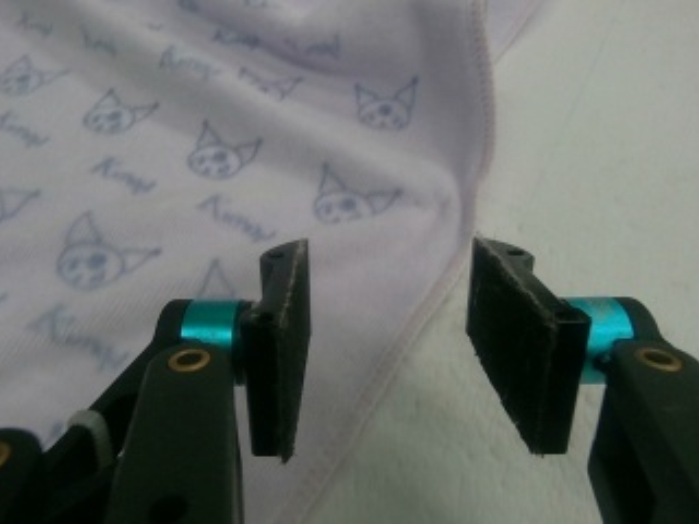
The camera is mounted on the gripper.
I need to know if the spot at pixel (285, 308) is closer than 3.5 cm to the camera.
no
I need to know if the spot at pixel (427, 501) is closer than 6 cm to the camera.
no
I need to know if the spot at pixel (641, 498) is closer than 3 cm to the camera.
no
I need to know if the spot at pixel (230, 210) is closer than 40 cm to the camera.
yes
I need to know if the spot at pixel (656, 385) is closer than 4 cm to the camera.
no
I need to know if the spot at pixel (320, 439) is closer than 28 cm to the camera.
yes
